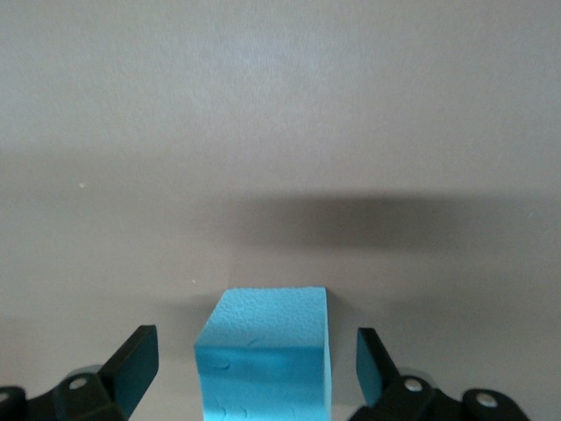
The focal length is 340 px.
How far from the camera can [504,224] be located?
183mm

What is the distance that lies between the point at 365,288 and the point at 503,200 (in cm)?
8.9

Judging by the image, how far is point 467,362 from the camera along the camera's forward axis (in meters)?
0.20

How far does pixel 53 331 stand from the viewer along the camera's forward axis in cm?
23.4

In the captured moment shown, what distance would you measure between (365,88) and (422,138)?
0.04 metres

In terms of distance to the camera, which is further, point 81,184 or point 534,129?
point 81,184

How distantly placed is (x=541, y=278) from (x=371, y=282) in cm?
9.2

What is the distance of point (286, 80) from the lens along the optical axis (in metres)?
0.18

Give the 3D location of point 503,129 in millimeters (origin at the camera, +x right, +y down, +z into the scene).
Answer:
(115, -43, 174)

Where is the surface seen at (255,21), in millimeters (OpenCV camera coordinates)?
(-14, -101, 179)

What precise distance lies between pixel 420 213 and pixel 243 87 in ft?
0.39

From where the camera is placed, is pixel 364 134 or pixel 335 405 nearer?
pixel 364 134

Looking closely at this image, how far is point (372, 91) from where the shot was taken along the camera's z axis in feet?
0.59

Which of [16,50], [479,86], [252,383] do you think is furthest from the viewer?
[16,50]

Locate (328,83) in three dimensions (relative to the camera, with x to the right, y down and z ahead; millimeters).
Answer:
(24, -68, 181)

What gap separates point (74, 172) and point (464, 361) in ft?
0.87

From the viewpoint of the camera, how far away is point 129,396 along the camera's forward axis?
12.2cm

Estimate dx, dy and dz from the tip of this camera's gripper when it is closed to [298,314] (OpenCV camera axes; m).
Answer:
(0.019, -0.007, 0.010)

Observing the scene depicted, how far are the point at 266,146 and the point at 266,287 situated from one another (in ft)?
0.28

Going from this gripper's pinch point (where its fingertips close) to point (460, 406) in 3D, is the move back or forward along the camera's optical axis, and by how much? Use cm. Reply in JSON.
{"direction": "back", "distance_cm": 6.4}

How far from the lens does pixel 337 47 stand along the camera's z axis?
0.18 meters

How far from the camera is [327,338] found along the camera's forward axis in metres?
0.19

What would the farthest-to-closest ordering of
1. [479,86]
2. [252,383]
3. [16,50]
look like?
[16,50], [479,86], [252,383]

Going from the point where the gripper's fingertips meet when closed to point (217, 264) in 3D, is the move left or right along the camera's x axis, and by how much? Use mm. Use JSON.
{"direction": "left", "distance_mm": 29}

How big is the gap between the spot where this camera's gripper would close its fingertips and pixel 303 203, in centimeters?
7.5

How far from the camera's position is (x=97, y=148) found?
204 mm

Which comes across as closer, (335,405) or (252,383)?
(252,383)
